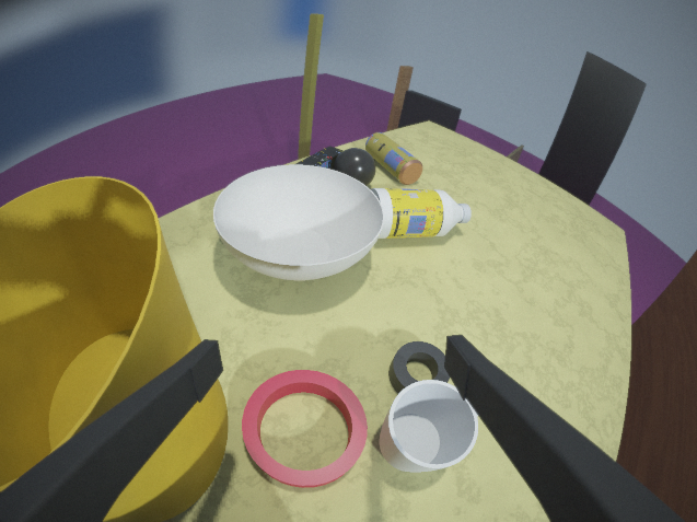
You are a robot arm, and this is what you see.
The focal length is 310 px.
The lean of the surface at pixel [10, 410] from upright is 1°.
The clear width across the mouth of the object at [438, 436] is 2.5 in.
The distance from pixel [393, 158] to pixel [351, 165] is 4.5 in.
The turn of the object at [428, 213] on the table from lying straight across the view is 13°.
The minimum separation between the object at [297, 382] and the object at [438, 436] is 0.4 in.
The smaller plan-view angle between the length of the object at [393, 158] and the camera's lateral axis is 63°.
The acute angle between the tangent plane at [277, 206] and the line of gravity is 49°.
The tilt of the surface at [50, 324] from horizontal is 89°.
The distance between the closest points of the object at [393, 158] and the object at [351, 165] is 1.9 in.
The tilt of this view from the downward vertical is 46°.
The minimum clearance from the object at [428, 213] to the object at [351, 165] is 2.2 in.
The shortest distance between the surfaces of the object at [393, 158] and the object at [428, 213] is 3.6 in.
